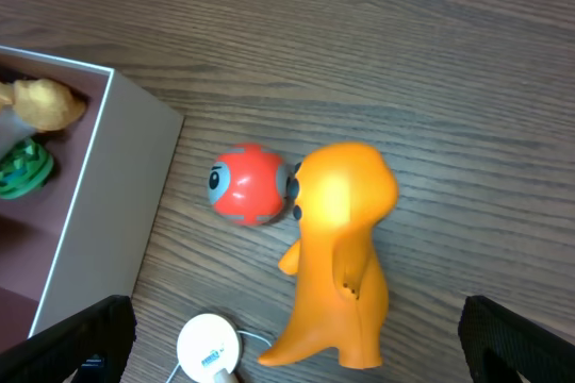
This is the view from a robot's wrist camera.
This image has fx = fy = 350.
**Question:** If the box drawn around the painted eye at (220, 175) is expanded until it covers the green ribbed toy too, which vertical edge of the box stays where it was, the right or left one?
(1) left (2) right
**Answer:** 2

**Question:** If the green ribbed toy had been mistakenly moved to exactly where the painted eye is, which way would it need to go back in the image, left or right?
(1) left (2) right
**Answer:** 1

